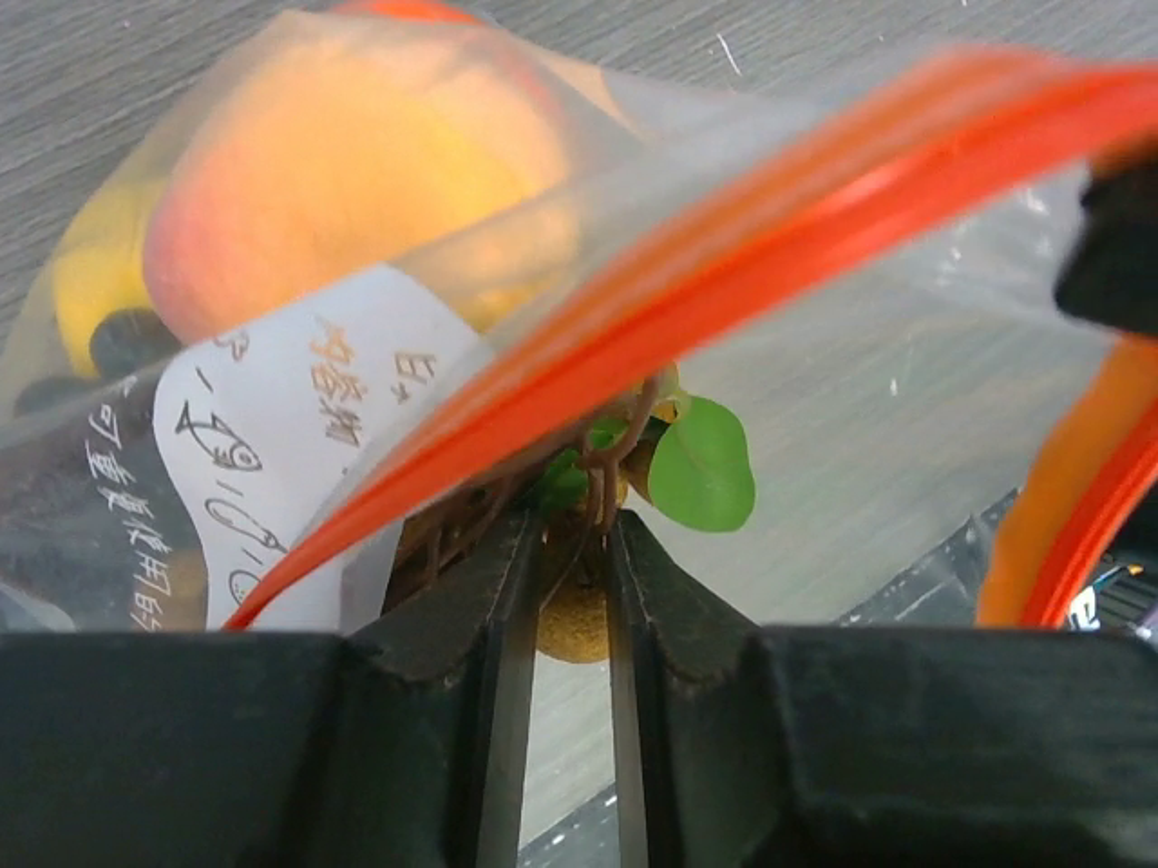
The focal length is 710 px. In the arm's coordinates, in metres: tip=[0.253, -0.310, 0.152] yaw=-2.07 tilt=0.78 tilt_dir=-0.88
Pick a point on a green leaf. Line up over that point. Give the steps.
Green leaf: at (701, 487)
Spot straight below the gripper: (568, 517)
Offset right in the image ≈ 0.024 m
Offset up in the image ≈ 0.008 m
Image right, in the arm's axes = (cos(yaw), sin(yaw)) = (cos(-2.07), sin(-2.07)) = (-0.479, -0.878)
Image up, in the arm's axes = (-sin(yaw), cos(yaw)) = (0.878, -0.479)
Move = offset right × image right + offset up × image up = 0.024 × (-0.479, -0.878) + 0.008 × (0.878, -0.479) = (-0.004, -0.025) m
Goal = tip + move = (0.253, -0.310) + (-0.004, -0.025) = (0.249, -0.335) m
Distance to move = √((-0.004)² + (-0.025)²) = 0.025 m
Lined up before the move (within 0.02 m)? 0.025 ≥ 0.02, so no
